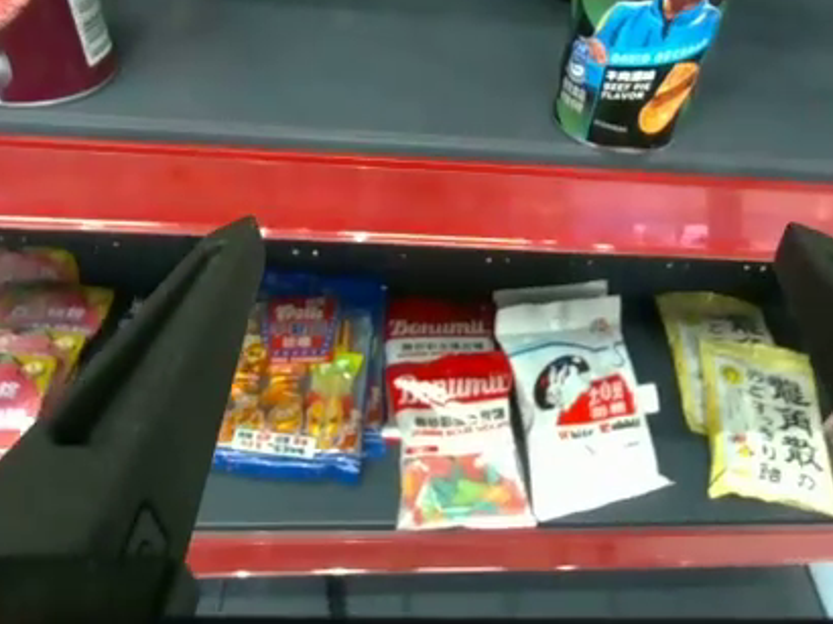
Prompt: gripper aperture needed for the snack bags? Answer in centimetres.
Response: Roughly 10.4 centimeters.

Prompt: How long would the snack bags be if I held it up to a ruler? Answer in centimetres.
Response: Roughly 16.1 centimeters.

